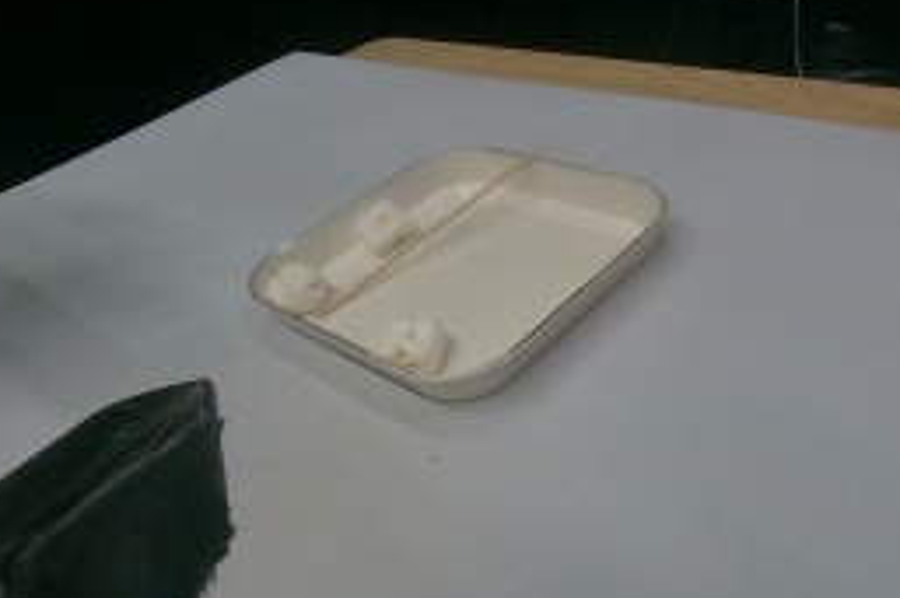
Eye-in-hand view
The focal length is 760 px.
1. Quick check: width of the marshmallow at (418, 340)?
1.0in
